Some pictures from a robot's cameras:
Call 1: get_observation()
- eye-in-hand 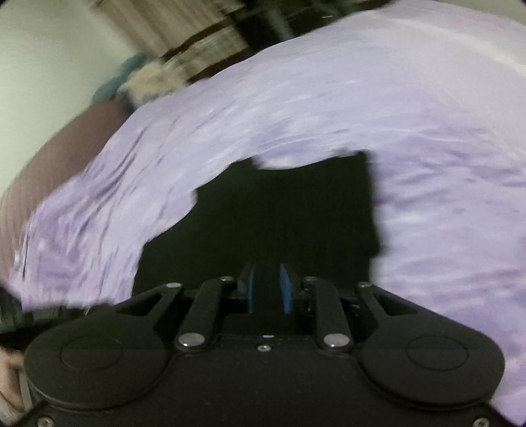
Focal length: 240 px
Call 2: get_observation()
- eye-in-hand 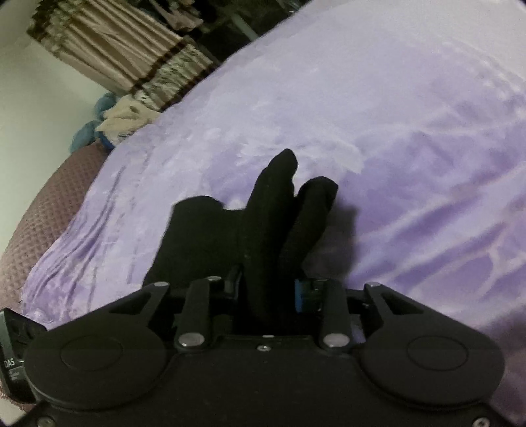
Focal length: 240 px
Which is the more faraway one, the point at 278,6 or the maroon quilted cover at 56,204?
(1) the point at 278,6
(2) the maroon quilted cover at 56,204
(1) the point at 278,6
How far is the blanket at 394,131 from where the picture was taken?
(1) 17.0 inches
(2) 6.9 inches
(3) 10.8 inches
(2) 6.9 inches
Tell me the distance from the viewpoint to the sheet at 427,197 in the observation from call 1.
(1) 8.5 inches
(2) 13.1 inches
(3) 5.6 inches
(1) 8.5 inches
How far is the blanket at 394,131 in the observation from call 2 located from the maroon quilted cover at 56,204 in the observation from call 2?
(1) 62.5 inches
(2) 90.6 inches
(1) 62.5 inches
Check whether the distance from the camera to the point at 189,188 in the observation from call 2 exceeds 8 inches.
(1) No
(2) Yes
(2) Yes
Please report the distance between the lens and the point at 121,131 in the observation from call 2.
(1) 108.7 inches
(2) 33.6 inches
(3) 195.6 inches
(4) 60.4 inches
(4) 60.4 inches
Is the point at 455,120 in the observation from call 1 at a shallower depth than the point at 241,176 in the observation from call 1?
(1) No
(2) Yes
(2) Yes
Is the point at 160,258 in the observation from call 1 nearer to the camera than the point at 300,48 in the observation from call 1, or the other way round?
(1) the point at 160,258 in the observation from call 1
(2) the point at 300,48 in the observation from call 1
(1) the point at 160,258 in the observation from call 1
